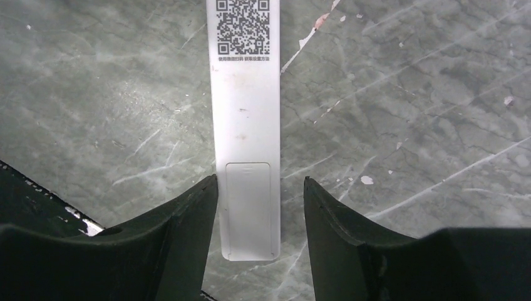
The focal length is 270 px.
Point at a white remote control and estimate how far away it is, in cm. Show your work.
Location: (244, 20)
Edge pixels: (214, 130), (279, 130)
Size in the image = 279 - 214 = 65 px
Real size ≈ 3.4 cm
Distance = focal length * real size / size in the image = 270 * 3.4 / 65 = 14.1 cm
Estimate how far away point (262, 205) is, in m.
0.15
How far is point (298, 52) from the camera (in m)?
0.15
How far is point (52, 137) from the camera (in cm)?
16.4
